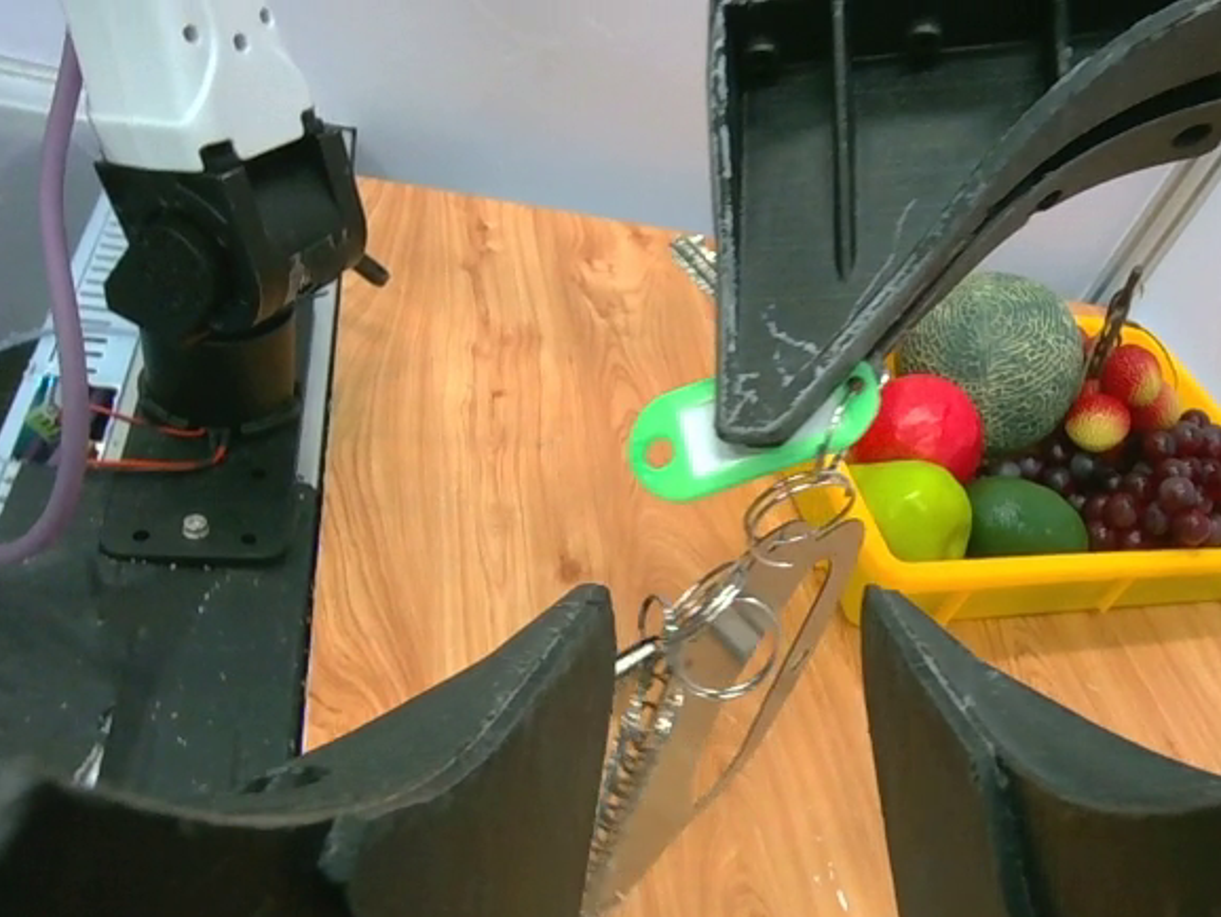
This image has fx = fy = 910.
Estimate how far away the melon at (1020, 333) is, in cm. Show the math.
Actual size ≈ 8.4 cm
Opposite edges: (968, 393), (1056, 293)
Size in the image = √((1056 - 968)² + (393 - 293)²) = 133 px
Distance = focal length × actual size / size in the image = 910 × 8.4 / 133 = 57.5 cm
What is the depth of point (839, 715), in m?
0.445
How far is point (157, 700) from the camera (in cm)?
33.8
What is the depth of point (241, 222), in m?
0.334
